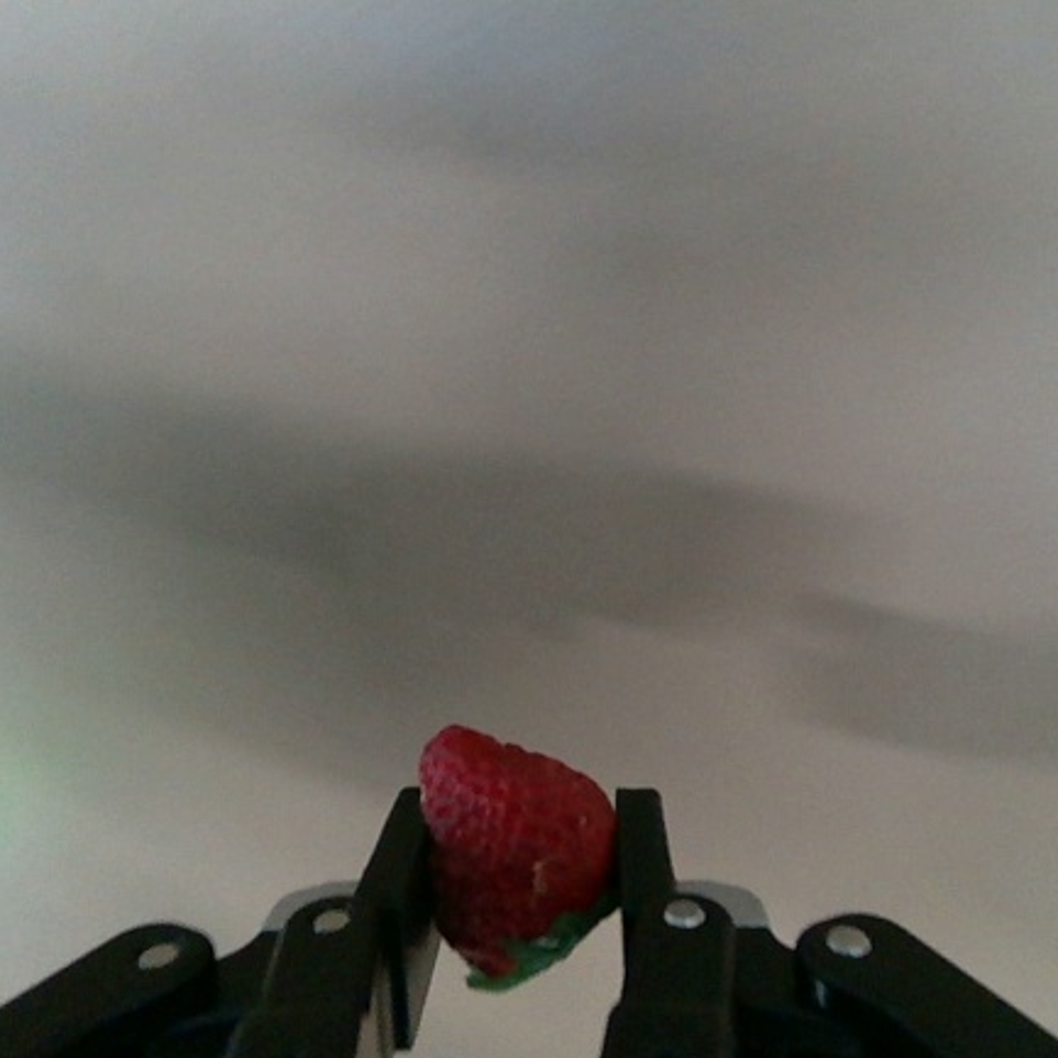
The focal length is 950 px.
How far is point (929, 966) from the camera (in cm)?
10.4
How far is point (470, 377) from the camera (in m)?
0.22
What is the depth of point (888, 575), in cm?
19.6
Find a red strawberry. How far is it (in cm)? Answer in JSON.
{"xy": [519, 824], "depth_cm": 13.8}
